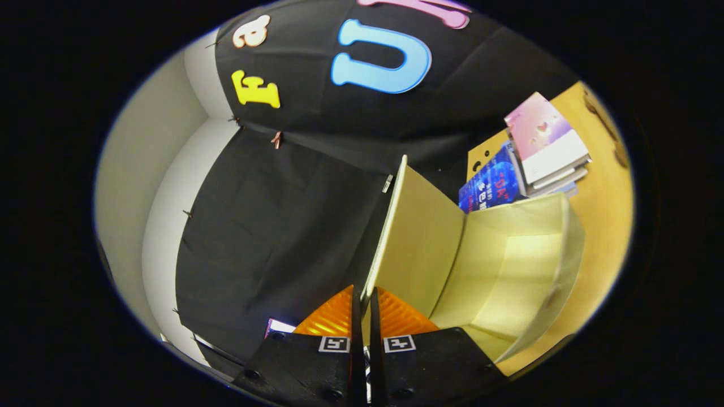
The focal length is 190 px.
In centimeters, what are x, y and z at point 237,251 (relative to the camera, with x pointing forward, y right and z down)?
(83.4, -72.6, 26.4)

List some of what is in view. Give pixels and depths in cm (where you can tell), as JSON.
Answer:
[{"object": "plain white wall panel", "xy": [127, 186]}, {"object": "yellow wooden tabletop", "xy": [602, 215]}, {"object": "storage box", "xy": [509, 265], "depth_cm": 29.2}]

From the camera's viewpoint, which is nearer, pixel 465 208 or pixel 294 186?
pixel 465 208

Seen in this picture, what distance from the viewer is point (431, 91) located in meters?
0.449

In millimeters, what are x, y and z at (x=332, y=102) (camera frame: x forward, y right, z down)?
(626, -143, -510)

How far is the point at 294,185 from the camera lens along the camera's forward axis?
963mm

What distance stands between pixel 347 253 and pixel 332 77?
90.2cm

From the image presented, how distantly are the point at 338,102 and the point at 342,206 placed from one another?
580 millimetres

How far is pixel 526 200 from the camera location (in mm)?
184

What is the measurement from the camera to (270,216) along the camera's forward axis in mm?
915

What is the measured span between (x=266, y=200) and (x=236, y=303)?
74.4 cm

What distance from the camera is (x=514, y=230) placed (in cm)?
29.0

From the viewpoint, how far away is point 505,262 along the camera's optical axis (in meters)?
0.306

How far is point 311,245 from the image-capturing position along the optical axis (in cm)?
89.9

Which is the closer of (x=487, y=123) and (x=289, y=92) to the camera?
(x=487, y=123)

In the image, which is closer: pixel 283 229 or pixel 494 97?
pixel 494 97

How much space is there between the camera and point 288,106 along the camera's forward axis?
2.310 feet

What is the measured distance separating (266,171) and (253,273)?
679 mm
